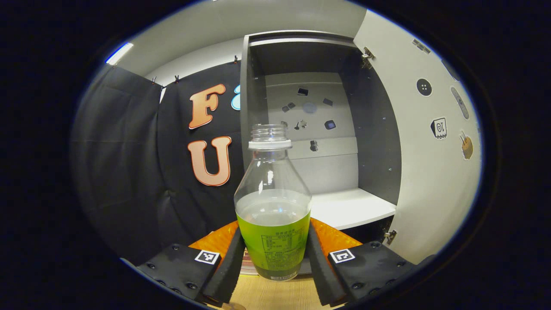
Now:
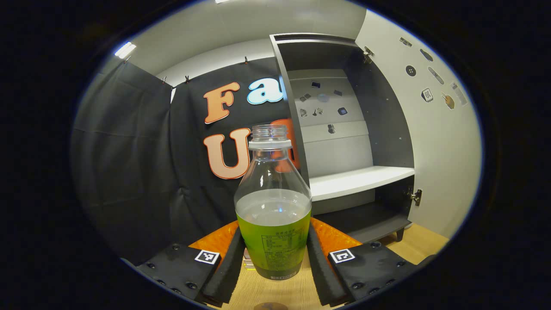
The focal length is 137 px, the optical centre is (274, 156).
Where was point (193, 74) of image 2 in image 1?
[183, 74]
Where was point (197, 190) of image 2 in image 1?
[182, 193]
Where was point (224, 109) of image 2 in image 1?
[208, 114]
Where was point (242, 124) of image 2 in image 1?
[224, 132]
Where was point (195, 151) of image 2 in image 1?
[181, 155]
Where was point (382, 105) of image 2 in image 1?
[377, 123]
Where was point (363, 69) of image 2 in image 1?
[361, 75]
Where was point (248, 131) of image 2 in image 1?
[228, 139]
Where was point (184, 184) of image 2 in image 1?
[170, 186]
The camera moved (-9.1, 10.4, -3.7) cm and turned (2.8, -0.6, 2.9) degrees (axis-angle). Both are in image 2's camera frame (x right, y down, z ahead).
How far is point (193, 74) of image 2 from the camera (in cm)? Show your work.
In image 1: (183, 74)
Lens distortion: too large to triangulate
Depth: about 92.2 cm
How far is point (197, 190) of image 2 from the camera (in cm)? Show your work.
In image 1: (182, 193)
Lens distortion: too large to triangulate
Depth: about 78.9 cm
